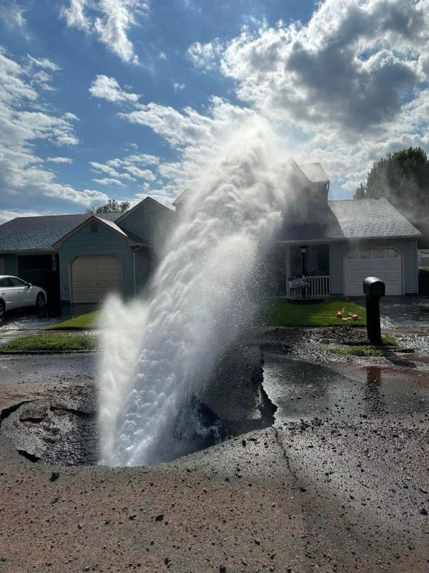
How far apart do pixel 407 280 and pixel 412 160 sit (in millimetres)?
34664

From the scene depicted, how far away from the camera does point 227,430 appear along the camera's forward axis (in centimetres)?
500

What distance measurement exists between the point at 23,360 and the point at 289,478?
756cm

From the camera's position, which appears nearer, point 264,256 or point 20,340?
point 20,340

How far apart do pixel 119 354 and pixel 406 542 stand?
269 inches

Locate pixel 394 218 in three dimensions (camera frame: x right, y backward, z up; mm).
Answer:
(9458, -22500, 3592)

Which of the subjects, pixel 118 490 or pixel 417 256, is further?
pixel 417 256

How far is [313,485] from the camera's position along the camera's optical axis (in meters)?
3.55

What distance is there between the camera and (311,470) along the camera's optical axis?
3805 millimetres

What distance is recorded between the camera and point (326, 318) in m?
13.4

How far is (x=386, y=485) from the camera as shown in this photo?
3539 mm

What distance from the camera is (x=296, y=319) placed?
526 inches

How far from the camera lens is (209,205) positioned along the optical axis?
36.2 ft

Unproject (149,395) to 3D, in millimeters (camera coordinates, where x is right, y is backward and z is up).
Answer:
(-864, -5648, -1430)

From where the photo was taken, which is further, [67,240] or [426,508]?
[67,240]

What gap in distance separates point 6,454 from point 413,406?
4.85m

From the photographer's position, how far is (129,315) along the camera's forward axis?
15398 mm

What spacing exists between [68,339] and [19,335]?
287 cm

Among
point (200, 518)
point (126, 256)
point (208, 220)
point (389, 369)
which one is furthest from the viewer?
point (126, 256)

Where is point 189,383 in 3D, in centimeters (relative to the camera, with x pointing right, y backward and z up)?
(-36, -626, -142)

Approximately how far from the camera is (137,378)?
6.03m

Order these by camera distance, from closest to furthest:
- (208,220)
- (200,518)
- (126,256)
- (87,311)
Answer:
(200,518)
(208,220)
(87,311)
(126,256)

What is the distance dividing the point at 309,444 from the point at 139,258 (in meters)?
18.7
